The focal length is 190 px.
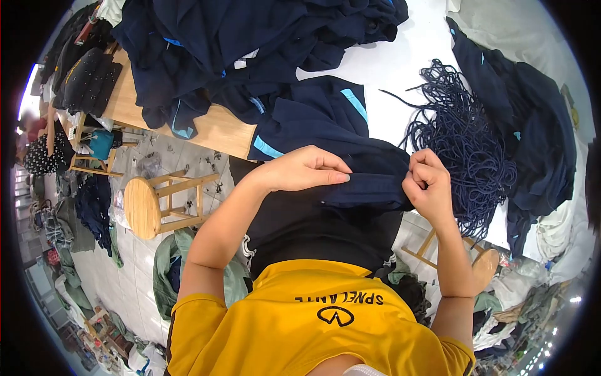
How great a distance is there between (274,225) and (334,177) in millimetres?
271

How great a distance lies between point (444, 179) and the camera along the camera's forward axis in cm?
22.5

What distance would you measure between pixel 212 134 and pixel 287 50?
28.1 centimetres

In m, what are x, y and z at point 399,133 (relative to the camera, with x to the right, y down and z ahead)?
(0.230, -0.133, 0.429)

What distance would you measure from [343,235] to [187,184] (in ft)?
2.701

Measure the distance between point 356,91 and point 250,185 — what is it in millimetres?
333

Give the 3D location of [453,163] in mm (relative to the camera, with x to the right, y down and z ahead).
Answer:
(353, -57, 363)

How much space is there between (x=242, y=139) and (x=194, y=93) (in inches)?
7.55

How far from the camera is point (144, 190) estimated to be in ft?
2.022

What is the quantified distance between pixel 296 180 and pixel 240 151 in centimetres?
25.6

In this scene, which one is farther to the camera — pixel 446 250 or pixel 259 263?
pixel 259 263

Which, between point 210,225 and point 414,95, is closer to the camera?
point 210,225

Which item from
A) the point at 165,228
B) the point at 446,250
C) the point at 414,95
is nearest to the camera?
the point at 446,250

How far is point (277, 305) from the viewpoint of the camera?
7.96 inches

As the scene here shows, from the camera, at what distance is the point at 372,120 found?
16.75 inches

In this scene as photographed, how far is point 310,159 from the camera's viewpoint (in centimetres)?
25.7

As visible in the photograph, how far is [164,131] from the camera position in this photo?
0.449m

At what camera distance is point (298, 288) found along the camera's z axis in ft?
0.766

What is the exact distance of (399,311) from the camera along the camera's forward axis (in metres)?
0.198

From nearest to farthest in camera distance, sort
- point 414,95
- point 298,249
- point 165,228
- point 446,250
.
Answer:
point 446,250 → point 298,249 → point 414,95 → point 165,228

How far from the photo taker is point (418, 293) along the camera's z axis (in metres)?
1.099

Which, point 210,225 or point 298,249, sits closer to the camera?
point 210,225

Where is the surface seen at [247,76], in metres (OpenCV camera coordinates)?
(-0.121, -0.226, 0.336)
